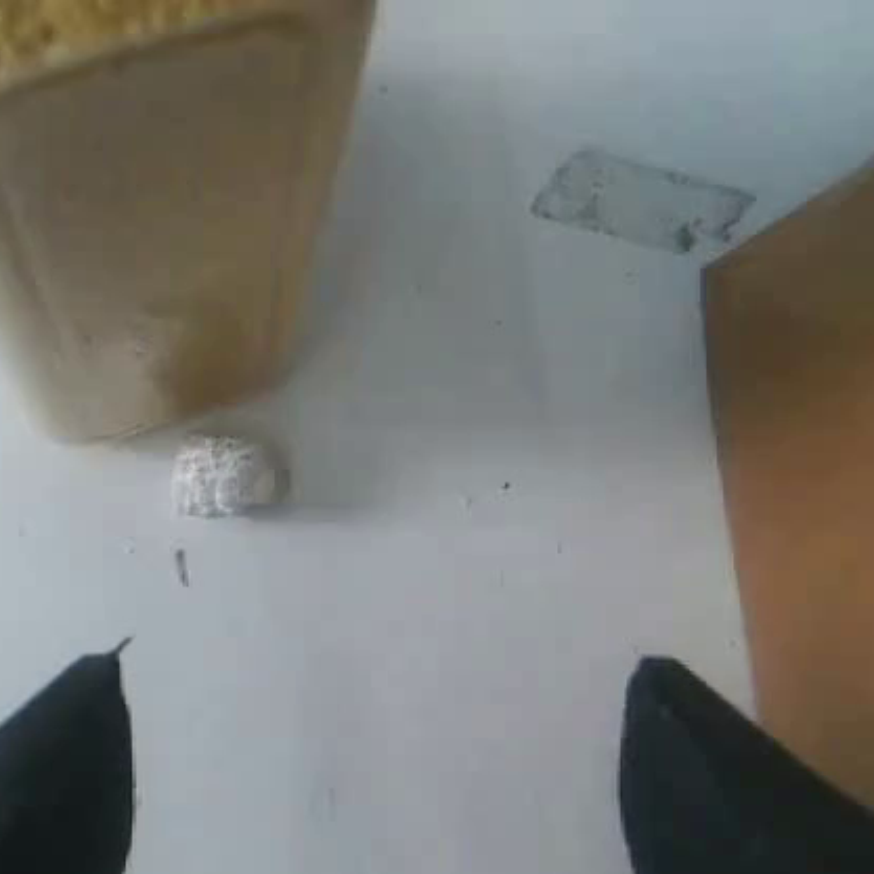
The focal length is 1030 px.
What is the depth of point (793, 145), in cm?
25.5
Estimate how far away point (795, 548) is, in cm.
19.8
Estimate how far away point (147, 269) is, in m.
0.137
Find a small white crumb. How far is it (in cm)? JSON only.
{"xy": [221, 474], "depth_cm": 20.5}
